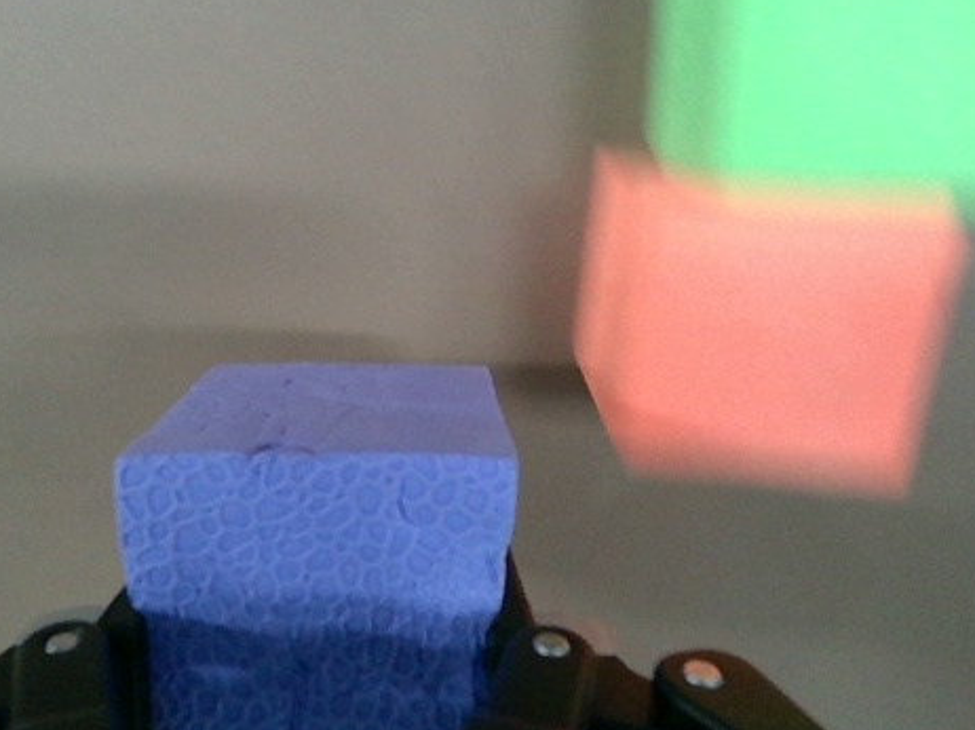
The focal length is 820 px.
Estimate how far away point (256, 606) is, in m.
0.125
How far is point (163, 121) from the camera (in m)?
0.228
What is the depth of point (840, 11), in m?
0.157
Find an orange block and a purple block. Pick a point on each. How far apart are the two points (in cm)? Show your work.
Orange block: pixel (762, 328), depth ≈ 17.3 cm
Purple block: pixel (317, 513), depth ≈ 12.4 cm
Offset in the image plane ≈ 9.4 cm
Depth offset = 17.3 - 12.4 = 4.9 cm
Total distance = √(offset in the image plane² + depth offset²) = √(9.4² + 4.9²) = 10.6 cm
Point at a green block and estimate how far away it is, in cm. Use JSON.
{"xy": [855, 7], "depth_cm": 15.7}
